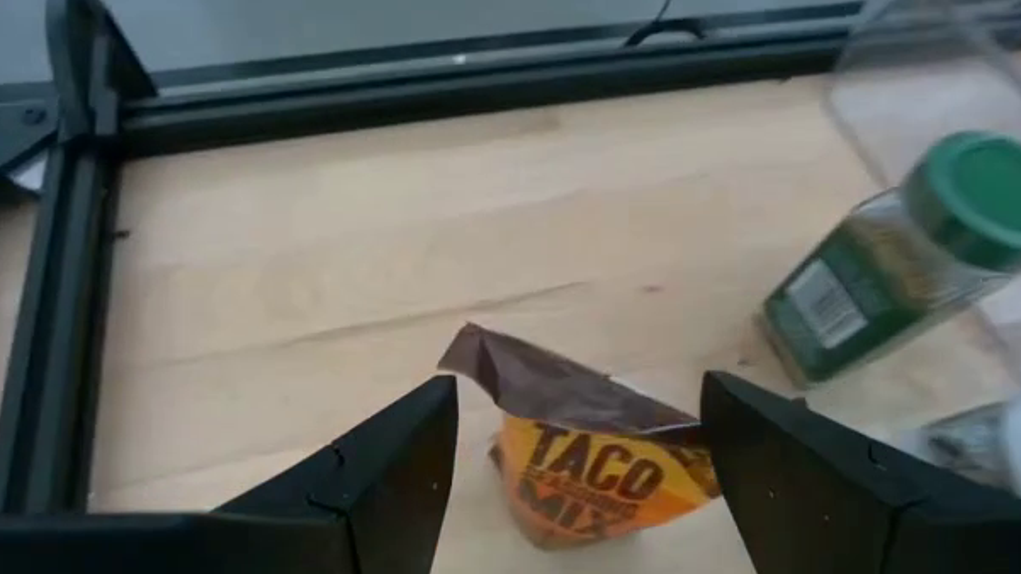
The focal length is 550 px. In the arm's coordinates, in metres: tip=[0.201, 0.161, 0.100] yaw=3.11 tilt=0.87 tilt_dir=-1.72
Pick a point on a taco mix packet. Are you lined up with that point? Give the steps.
Taco mix packet: pixel (597, 450)
Where the gripper would land, going straight down: (511, 490)
Gap right in the image ≈ 0.004 m
Gap up in the image ≈ -0.012 m (as if seen from straight overhead; perspective puts the point's pixel above the landing spot)
Image right, in the arm's axes = (cos(yaw), sin(yaw)) = (cos(3.11), sin(3.11)) = (-1.000, 0.032)
Image up, in the arm's axes = (-sin(yaw), cos(yaw)) = (-0.032, -1.000)
Move = gap right × image right + gap up × image up = 0.004 × (-1.000, 0.032) + (-0.012) × (-0.032, -1.000) = (-0.004, 0.012) m
Goal = tip + move = (0.201, 0.161) + (-0.004, 0.012) = (0.197, 0.173) m
Length of the move = √((-0.004)² + 0.012²) = 0.013 m
Lined up (within 0.02 m)? 0.013 < 0.02, so yes
